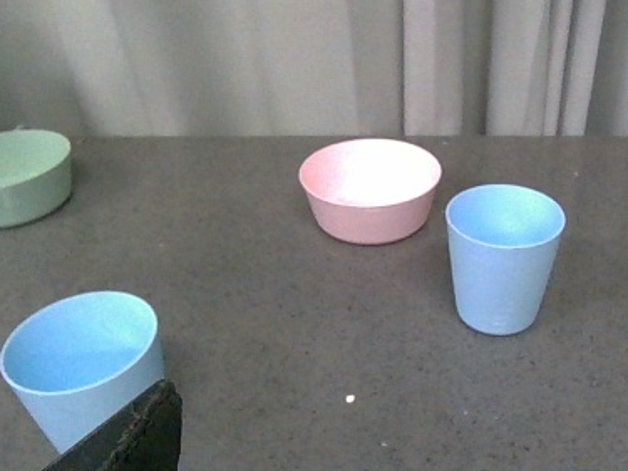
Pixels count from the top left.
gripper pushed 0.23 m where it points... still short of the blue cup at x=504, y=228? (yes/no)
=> Yes
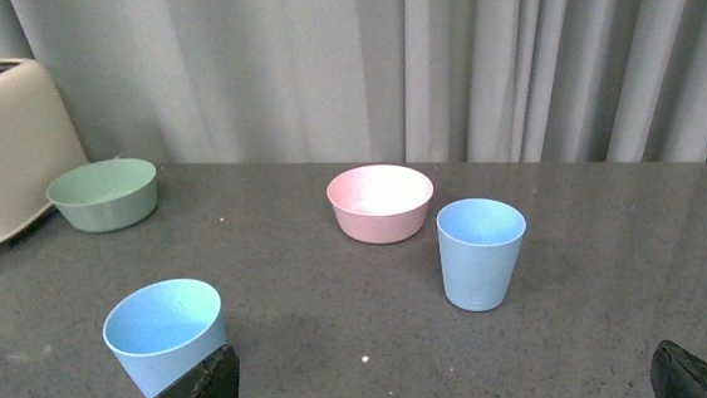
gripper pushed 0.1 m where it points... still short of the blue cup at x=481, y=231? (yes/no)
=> Yes
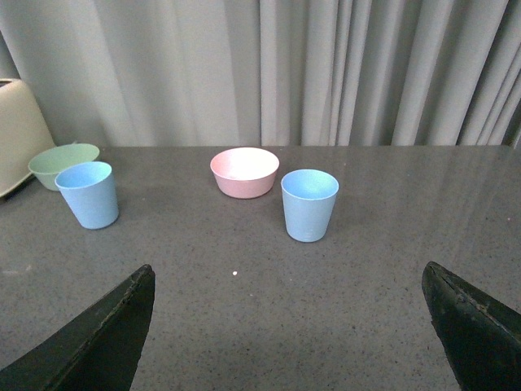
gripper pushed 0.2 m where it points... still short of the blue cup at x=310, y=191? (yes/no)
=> Yes
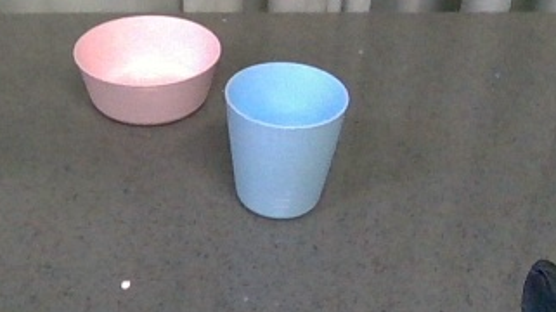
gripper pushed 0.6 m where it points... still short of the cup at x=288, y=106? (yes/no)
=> No
